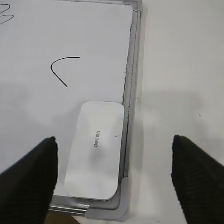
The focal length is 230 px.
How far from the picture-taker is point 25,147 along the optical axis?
320mm

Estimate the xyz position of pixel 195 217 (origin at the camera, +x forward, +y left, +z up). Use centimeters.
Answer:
(9.3, -3.3, -4.2)

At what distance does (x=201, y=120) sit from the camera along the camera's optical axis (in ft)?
1.13

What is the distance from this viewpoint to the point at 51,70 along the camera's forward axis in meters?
0.40

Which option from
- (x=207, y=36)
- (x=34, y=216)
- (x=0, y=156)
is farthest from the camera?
(x=207, y=36)

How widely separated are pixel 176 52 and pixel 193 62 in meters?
0.04

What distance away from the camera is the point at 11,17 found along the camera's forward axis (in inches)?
19.13

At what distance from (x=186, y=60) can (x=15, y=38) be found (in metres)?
0.33

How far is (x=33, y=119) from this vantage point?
1.131 feet

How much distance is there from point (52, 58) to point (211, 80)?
0.929 feet

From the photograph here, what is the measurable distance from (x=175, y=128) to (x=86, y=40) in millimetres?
243

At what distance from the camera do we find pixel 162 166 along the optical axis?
309 mm

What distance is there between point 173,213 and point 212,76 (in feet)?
0.77

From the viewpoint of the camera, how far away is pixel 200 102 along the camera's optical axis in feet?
1.19

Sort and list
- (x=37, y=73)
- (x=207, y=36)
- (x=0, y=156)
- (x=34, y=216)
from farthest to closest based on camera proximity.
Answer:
(x=207, y=36)
(x=37, y=73)
(x=0, y=156)
(x=34, y=216)

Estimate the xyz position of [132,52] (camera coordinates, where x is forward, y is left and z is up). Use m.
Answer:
(0.420, -0.038, 0.110)

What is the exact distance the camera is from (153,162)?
312 millimetres

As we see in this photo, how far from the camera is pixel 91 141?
28.3 centimetres

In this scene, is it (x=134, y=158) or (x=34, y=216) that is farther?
(x=134, y=158)

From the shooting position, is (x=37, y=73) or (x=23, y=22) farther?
(x=23, y=22)

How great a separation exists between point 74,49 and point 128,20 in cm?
13.4

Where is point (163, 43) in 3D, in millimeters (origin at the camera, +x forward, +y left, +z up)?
(439, -100, 133)

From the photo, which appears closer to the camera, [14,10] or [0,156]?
[0,156]
